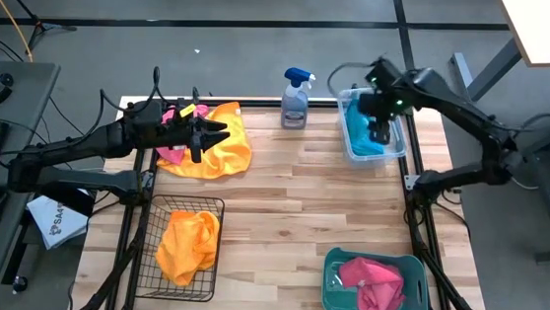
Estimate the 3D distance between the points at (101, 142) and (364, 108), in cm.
63.0
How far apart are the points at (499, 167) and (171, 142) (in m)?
0.709
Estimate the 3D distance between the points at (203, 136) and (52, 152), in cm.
32.6
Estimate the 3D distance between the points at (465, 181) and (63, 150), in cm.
94.6
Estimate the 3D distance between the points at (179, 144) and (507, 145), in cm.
73.8
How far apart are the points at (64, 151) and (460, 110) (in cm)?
85.5
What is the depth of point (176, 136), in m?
0.725
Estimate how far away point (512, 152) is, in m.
0.676
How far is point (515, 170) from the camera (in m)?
0.663
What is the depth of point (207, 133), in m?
0.733
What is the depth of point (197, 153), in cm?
68.7
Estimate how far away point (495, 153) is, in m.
0.649
